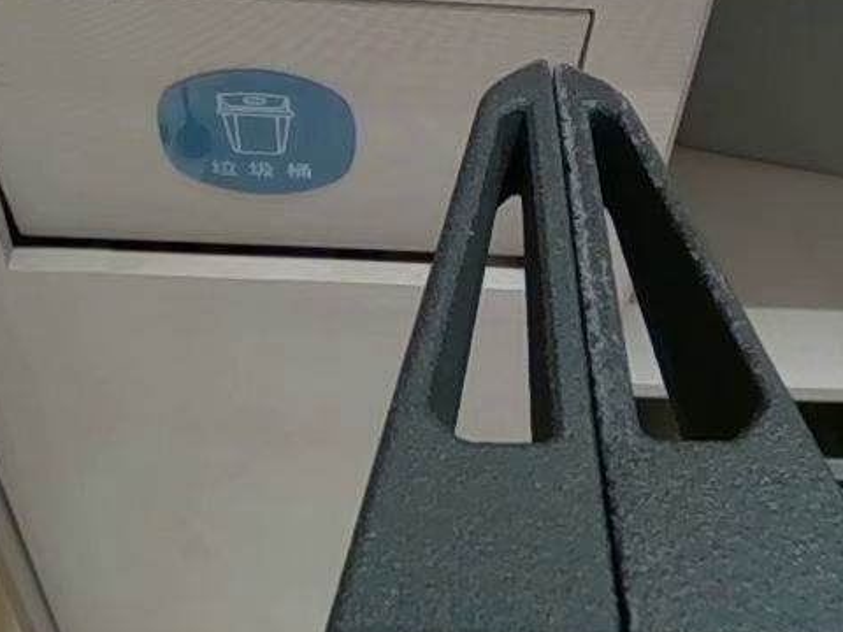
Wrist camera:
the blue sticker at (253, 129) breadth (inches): 4.0
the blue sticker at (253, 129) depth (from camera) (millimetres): 596
